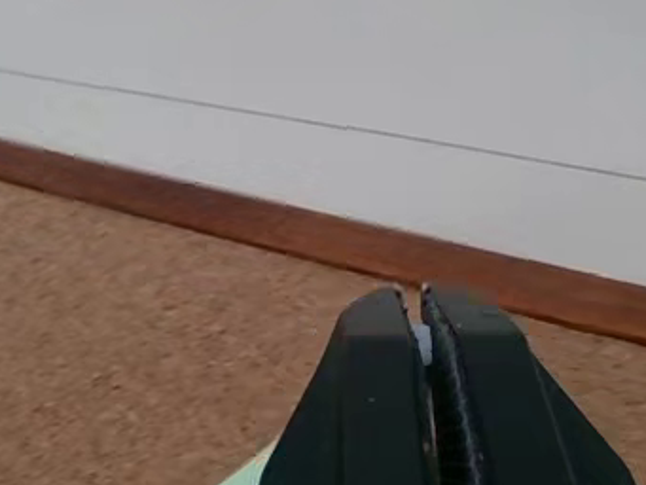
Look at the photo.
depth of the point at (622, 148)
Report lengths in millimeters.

I'd estimate 246 mm.

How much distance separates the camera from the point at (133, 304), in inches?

The depth is 7.4 in.

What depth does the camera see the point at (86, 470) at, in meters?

Looks like 0.151 m.

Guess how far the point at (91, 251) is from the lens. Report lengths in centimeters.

It's roughly 20.5 cm from the lens.

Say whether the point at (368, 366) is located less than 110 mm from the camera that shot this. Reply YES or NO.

YES

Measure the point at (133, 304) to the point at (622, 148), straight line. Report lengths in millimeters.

About 165 mm, straight-line.

